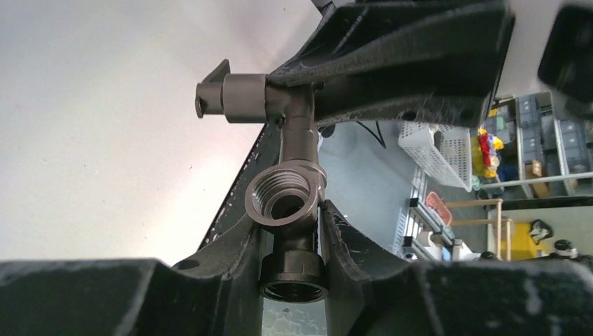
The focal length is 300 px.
Which one is less deep in the scene, the spot at pixel x=227, y=194 or the spot at pixel x=1, y=120?

The spot at pixel x=1, y=120 is in front.

Which one is less deep in the scene, the spot at pixel x=78, y=52 or the spot at pixel x=219, y=203?

The spot at pixel x=78, y=52 is in front.

Which one is less deep in the scene, the spot at pixel x=98, y=241 or the spot at pixel x=133, y=40?

The spot at pixel x=98, y=241 is in front.

How far apart, point to point, are the spot at pixel x=1, y=120 and the spot at pixel x=227, y=194? No need to be exact.

About 271 mm, straight-line.

